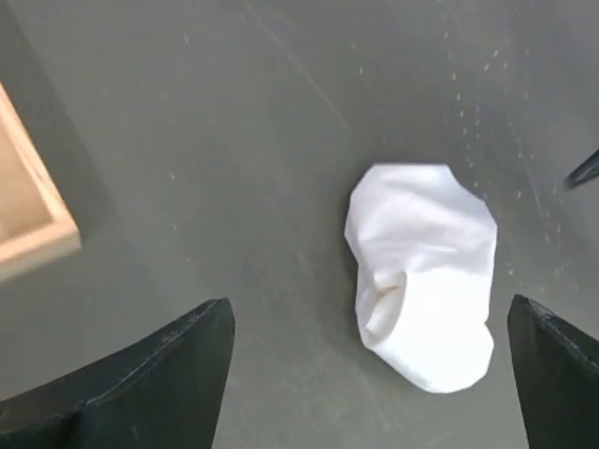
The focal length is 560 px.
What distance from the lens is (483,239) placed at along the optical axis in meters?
0.312

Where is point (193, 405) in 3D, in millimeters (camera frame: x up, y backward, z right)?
(-38, -119, -22)

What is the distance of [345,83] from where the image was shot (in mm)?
354

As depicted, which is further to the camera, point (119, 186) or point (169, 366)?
point (119, 186)

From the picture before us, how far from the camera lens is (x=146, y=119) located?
0.312 m

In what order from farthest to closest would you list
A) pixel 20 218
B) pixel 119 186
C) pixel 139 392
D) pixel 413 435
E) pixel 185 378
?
pixel 413 435
pixel 119 186
pixel 20 218
pixel 185 378
pixel 139 392

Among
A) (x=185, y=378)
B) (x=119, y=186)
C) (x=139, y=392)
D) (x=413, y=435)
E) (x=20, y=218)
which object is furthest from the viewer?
(x=413, y=435)

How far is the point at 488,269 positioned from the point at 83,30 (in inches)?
9.87

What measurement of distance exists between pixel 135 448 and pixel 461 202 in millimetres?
281

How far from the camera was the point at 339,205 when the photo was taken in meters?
0.338

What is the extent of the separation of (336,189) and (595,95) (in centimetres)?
24.6

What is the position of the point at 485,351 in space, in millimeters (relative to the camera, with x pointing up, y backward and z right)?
(-73, -310, 107)

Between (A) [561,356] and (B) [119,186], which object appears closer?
(A) [561,356]

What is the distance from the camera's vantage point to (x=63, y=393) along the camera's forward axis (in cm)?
8.9

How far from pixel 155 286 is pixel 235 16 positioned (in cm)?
16.5

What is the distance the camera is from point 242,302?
309 mm

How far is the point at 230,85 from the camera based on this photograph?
33.1 cm

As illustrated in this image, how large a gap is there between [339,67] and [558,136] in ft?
0.588

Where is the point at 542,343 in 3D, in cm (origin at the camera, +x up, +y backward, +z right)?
(-2.5, -11.3, 5.2)

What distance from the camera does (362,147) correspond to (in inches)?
13.77

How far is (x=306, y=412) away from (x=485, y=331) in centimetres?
11.0

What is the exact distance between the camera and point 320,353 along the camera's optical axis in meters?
0.316
